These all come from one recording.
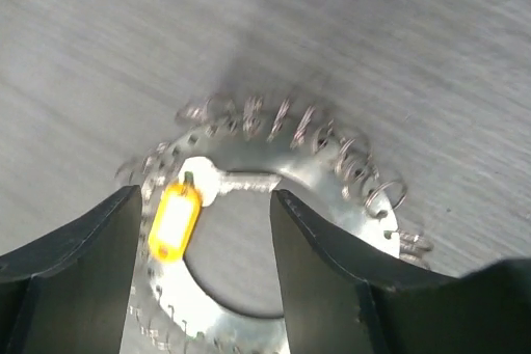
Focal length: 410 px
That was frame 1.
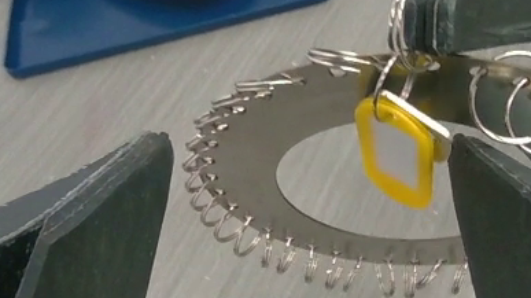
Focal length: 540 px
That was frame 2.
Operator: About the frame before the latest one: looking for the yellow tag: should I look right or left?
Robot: left
